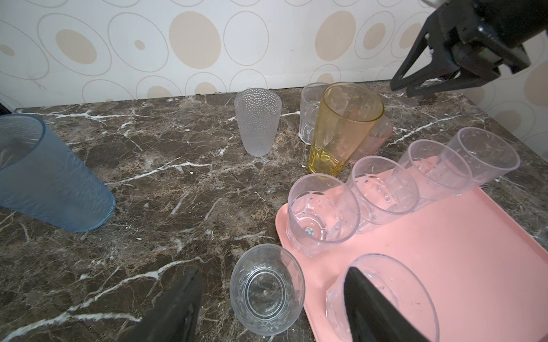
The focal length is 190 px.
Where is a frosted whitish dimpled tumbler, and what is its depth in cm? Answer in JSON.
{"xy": [257, 103], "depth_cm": 33.7}
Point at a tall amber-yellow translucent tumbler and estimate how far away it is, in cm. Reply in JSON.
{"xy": [351, 107], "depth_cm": 29.6}
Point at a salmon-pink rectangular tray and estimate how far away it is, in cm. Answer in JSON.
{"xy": [478, 262], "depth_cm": 28.6}
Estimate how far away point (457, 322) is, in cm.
24.3
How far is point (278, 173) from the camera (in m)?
0.357
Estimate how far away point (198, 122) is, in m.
0.417
